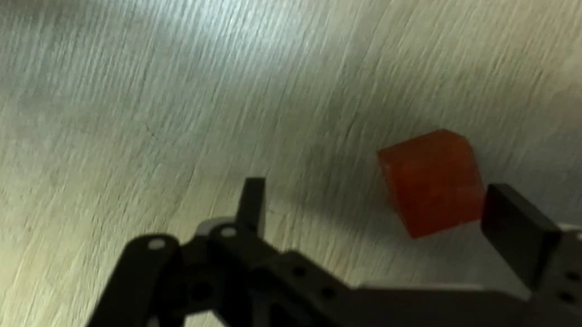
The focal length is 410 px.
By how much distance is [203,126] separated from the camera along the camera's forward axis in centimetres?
22.8

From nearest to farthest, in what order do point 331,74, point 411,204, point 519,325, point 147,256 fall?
point 519,325 → point 147,256 → point 411,204 → point 331,74

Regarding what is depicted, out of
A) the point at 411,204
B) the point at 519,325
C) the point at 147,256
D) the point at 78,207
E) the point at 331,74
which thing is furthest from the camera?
the point at 78,207

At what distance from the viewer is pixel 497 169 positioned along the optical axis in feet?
0.727

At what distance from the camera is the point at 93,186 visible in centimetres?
23.9

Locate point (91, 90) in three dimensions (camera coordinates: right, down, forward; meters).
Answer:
(-0.112, -0.041, 0.228)

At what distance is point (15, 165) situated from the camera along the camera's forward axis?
0.239m

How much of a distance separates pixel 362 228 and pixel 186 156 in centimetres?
10.8

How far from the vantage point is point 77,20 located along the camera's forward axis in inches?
8.73

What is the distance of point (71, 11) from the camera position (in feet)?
0.726

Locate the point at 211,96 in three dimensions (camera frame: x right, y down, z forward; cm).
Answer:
(-4.4, -3.7, 22.4)

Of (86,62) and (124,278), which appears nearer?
(124,278)

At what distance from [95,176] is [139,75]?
6.5 cm

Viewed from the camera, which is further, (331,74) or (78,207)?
(78,207)

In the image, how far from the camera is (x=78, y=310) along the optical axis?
0.835 ft

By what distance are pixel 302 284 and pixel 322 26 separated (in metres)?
0.161

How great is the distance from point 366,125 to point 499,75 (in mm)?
73

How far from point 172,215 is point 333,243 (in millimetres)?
95

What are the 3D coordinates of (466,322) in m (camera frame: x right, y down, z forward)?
(0.037, 0.033, 0.086)

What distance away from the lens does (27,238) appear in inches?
9.75

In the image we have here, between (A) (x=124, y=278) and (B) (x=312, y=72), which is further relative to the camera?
(B) (x=312, y=72)

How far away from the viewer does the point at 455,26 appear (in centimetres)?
20.9
